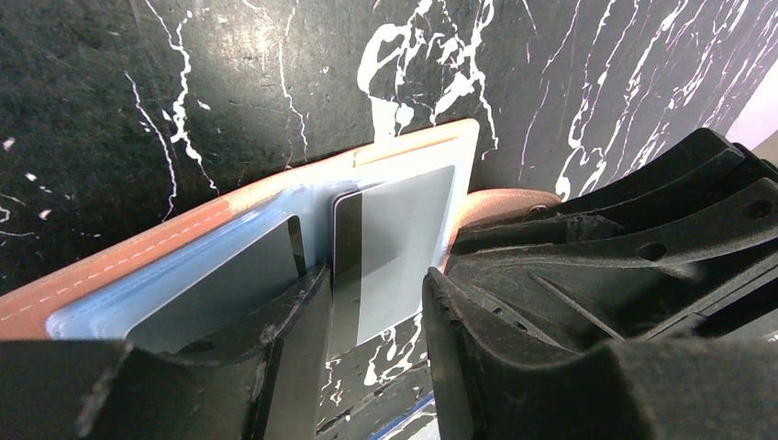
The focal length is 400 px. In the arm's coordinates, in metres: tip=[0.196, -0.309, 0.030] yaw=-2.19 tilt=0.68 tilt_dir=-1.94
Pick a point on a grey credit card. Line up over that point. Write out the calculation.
Grey credit card: at (390, 215)
Spot straight below the gripper: (367, 263)
Offset right in the image ≈ 0.010 m
Offset up in the image ≈ 0.018 m
Image right, in the arm's axes = (cos(yaw), sin(yaw)) = (cos(-2.19), sin(-2.19)) = (-0.580, -0.814)
Image up, in the arm's axes = (-sin(yaw), cos(yaw)) = (0.814, -0.580)
Move = offset right × image right + offset up × image up = 0.010 × (-0.580, -0.814) + 0.018 × (0.814, -0.580) = (0.009, -0.019) m
Target = tip + move = (0.196, -0.309) + (0.009, -0.019) = (0.205, -0.328) m
Distance to move = √(0.009² + (-0.019)²) = 0.021 m
Lined up to begin with (within 0.02 m)? 0.021 ≥ 0.02, so no
